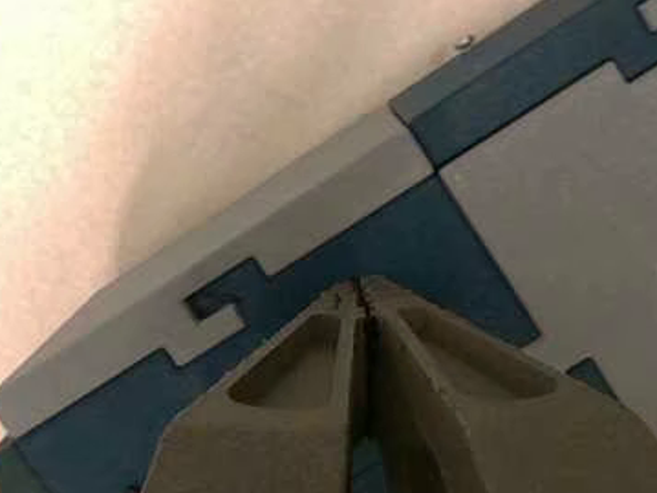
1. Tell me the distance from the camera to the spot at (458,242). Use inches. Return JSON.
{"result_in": 5.8}
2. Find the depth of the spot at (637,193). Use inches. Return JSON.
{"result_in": 5.8}
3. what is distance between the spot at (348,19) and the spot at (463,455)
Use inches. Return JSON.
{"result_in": 6.5}
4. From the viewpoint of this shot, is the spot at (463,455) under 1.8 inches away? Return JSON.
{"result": false}
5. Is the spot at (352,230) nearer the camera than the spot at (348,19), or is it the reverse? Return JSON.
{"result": "spot at (352,230)"}
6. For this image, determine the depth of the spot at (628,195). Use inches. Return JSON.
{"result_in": 5.8}
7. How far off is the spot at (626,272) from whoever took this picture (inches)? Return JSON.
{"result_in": 5.9}
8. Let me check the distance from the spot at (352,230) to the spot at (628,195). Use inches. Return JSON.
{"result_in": 2.0}
